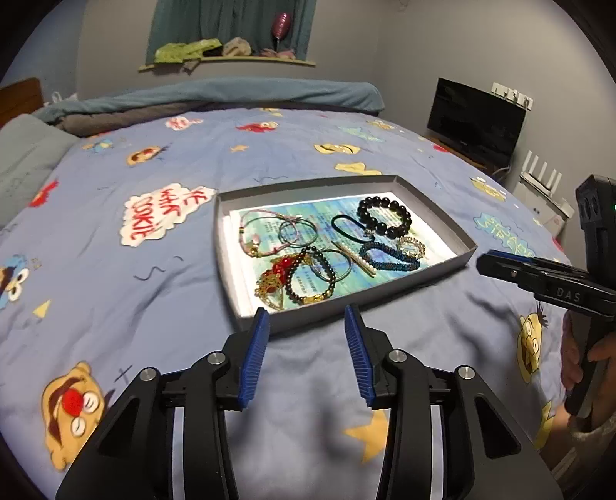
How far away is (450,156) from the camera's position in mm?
726

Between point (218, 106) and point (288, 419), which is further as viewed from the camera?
point (218, 106)

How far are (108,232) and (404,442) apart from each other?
364 mm

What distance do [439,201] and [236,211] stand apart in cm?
36.9

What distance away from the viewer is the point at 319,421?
14.0 cm

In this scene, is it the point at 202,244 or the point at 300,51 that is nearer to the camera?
the point at 202,244

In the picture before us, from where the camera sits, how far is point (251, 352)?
0.267ft

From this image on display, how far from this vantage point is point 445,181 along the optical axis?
497mm

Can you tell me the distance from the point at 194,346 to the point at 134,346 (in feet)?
0.186

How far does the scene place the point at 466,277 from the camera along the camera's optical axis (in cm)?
25.1

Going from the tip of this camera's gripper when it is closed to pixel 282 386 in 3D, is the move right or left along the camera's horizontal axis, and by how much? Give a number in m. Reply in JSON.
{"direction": "left", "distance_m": 0.019}

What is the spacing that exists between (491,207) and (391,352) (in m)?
0.565

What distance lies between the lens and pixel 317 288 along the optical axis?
22.7 centimetres

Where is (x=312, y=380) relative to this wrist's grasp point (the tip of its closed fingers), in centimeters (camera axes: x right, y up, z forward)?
(0.4, -6.3, 3.4)

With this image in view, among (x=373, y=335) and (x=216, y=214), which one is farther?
(x=216, y=214)

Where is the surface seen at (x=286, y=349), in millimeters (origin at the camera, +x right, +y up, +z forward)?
(-17, -76, 177)

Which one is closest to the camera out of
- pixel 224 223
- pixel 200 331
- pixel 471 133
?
pixel 200 331

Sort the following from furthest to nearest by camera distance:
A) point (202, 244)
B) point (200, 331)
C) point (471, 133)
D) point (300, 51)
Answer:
point (300, 51) > point (471, 133) > point (202, 244) > point (200, 331)

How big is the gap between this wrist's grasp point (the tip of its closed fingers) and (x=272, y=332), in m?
0.067

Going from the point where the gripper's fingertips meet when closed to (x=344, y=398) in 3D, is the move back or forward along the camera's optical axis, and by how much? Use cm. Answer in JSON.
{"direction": "forward", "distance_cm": 2.4}

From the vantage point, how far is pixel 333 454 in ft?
0.391

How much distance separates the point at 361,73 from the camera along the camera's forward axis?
1927 mm

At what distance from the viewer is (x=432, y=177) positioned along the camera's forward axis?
49.9cm

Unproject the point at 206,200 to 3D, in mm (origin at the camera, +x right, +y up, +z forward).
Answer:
(-148, 78, 318)

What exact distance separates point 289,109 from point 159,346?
108.7 centimetres

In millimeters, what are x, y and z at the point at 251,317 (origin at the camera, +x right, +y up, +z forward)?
(-40, -44, 160)

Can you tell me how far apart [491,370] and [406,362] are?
0.620ft
